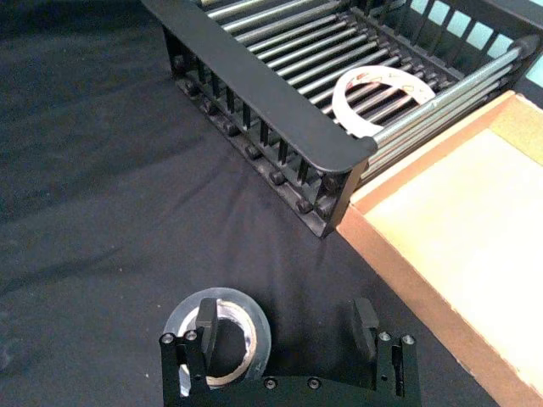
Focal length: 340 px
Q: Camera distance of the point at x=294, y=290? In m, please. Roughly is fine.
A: I'd say 0.22 m.
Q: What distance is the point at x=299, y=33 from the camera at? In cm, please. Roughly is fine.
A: The point at x=299, y=33 sits about 37 cm away.
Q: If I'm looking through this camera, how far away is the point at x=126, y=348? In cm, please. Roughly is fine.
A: It's roughly 20 cm from the lens.
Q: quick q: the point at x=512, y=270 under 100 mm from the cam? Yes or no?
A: no
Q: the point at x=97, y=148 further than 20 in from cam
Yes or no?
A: no
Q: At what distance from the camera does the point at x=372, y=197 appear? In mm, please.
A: Maybe 235 mm.
